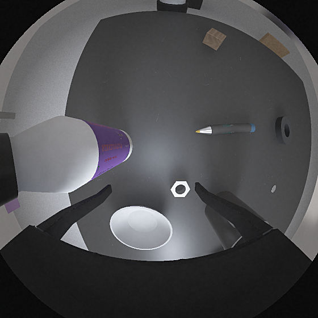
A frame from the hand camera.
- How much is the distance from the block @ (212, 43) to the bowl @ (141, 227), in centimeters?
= 38.4
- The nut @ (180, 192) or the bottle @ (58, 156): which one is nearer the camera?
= bottle
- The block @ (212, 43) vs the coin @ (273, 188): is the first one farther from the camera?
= no
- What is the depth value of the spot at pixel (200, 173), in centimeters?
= 17.4
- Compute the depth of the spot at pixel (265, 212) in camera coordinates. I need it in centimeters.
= 19.1
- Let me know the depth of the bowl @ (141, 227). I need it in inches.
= 7.4
